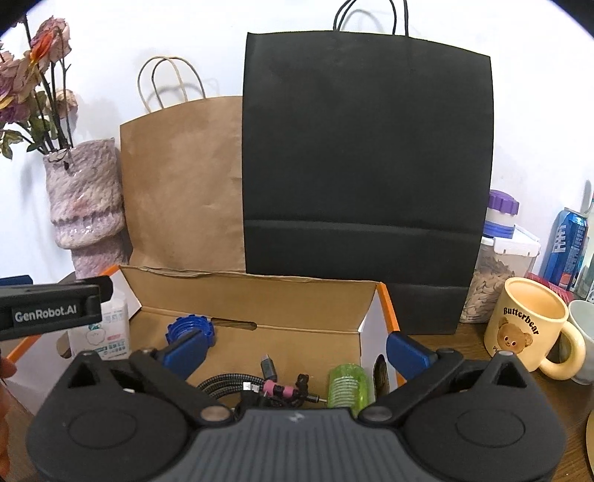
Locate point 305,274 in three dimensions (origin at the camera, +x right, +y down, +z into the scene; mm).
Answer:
(8, 7, 290)

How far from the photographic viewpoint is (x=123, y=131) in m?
0.311

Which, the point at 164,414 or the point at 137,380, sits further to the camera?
the point at 137,380

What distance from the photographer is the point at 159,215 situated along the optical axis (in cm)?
32.8

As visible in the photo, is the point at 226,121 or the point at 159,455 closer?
the point at 159,455

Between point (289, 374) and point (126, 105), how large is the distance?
45.9 cm

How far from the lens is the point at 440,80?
18.9cm

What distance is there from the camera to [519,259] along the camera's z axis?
10.01 inches

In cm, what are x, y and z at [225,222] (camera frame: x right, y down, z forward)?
(-8.7, -5.5, 31.9)

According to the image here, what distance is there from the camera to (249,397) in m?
0.191

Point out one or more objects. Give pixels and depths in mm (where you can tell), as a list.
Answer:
- yellow bear mug [527, 330]: 206 mm
- seed jar [494, 271]: 271 mm
- black bag [366, 178]: 244 mm
- blue can [566, 245]
- green bottle [347, 386]: 203 mm

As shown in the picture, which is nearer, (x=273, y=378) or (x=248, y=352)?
(x=273, y=378)

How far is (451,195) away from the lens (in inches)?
9.23

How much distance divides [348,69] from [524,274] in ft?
1.034

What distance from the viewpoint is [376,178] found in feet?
0.794

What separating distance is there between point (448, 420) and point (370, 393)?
172 mm

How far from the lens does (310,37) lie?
0.193 meters

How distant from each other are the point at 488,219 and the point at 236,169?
0.976 feet
